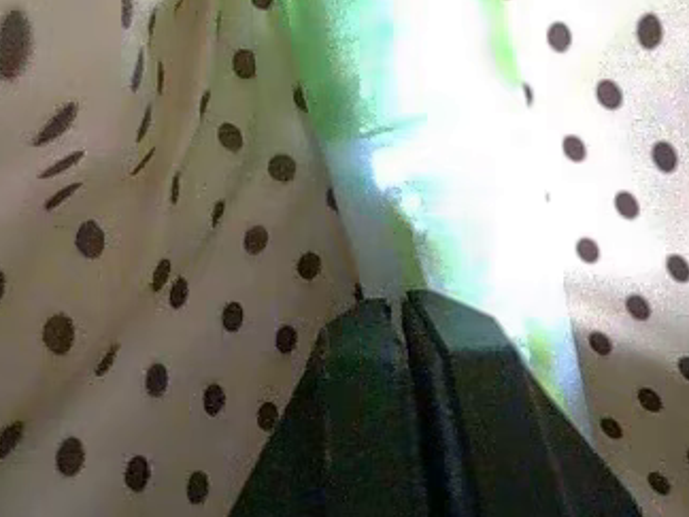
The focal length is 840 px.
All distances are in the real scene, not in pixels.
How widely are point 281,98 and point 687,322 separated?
0.204 ft

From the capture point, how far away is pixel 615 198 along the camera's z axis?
0.11 meters

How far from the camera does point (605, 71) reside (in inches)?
4.09

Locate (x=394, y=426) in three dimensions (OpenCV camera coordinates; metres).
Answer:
(0.004, 0.014, 0.072)

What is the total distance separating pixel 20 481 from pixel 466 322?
0.05 meters

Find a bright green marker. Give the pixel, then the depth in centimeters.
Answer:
[381,18], 10.1 centimeters

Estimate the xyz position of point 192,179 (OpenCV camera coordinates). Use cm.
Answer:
(-2.0, -1.0, 11.0)

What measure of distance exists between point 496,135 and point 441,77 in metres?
0.01

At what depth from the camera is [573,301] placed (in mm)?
119

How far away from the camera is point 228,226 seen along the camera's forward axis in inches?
4.51

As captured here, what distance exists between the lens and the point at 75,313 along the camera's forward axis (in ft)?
0.31

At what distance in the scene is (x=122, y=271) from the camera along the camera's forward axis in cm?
10.1

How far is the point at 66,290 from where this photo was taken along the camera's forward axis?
0.09 meters

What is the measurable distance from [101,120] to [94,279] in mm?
23

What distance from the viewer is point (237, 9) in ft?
0.38

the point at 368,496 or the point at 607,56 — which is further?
the point at 607,56

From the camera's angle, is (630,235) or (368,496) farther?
(630,235)
